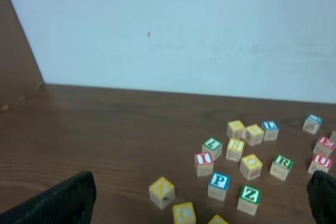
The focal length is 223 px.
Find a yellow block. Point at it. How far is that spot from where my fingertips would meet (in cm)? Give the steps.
Where the fingertips would meet: pixel (197, 184), depth ≈ 9.5 cm
Yellow block: pixel (162, 190), depth ≈ 35.0 cm
Forward = object depth − fingertip depth = 35.0 − 9.5 = 25.5 cm
Right of the fingertips ≈ -5.8 cm
Down from the fingertips ≈ 10.0 cm
Distance = √(forward² + right² + down²) = √(25.5² + (-5.8)² + 10.0²) = 28.0 cm
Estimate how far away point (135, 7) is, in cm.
54.6
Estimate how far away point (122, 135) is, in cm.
49.8
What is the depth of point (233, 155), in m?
0.44
